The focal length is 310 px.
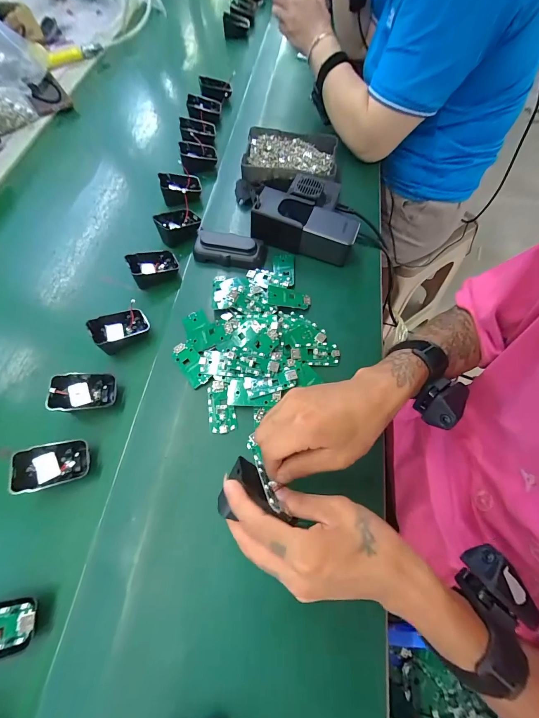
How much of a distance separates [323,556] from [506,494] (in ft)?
0.813

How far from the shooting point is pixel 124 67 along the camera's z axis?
2.700 ft

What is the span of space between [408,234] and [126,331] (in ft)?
2.107

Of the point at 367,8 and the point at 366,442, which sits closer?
the point at 366,442

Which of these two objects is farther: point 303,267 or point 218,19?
point 218,19

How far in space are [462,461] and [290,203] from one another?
0.422 meters

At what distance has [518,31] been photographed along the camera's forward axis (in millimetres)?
431

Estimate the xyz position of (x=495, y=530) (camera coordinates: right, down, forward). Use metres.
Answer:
(0.249, 0.189, 0.334)

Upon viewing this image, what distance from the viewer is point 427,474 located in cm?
39.4

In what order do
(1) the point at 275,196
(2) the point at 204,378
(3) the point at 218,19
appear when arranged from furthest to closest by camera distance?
(3) the point at 218,19, (1) the point at 275,196, (2) the point at 204,378

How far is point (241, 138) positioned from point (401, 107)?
36.1 centimetres

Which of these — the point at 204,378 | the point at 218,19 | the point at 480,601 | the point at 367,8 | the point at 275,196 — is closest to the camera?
the point at 480,601

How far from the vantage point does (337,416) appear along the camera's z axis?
252 millimetres

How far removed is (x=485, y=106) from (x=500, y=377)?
527mm

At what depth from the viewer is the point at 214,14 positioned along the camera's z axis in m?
1.209

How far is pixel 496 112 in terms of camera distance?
0.543 meters

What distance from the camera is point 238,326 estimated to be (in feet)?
1.315

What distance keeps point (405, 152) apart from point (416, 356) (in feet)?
1.602

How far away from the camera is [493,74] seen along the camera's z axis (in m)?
0.482

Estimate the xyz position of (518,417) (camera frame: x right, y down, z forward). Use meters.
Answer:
(0.245, 0.057, 0.297)

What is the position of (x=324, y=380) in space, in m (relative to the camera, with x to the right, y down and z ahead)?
(0.070, 0.028, 0.387)

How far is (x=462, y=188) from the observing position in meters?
0.636
